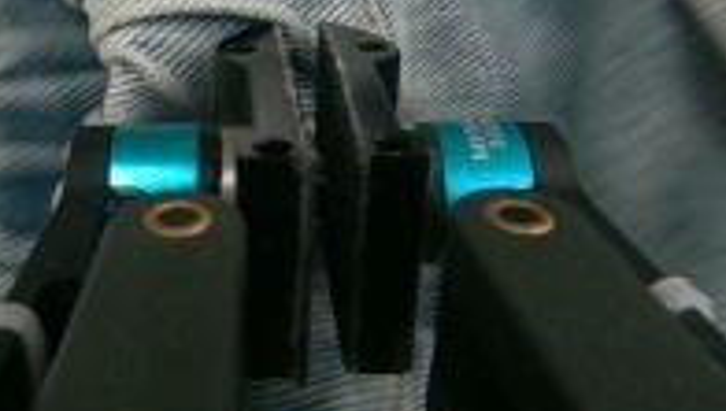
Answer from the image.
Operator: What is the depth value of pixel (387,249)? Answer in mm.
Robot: Pixel (387,249) sits about 91 mm away.
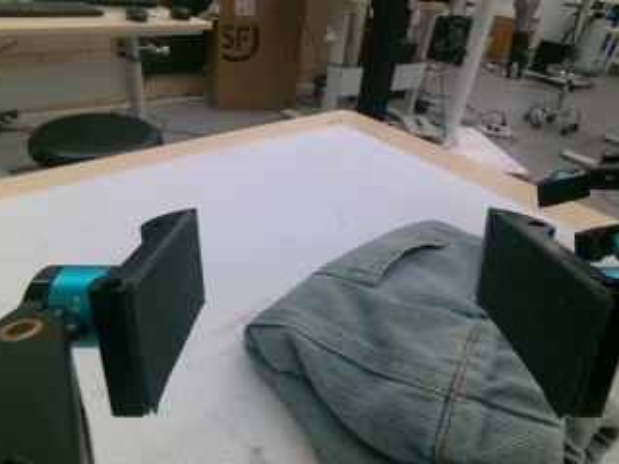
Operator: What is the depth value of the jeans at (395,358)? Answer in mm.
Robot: The jeans at (395,358) sits about 205 mm away.
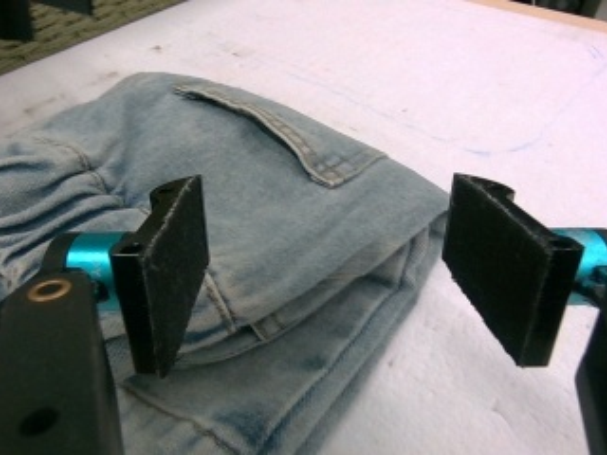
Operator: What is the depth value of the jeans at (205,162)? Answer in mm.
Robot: The jeans at (205,162) sits about 169 mm away.
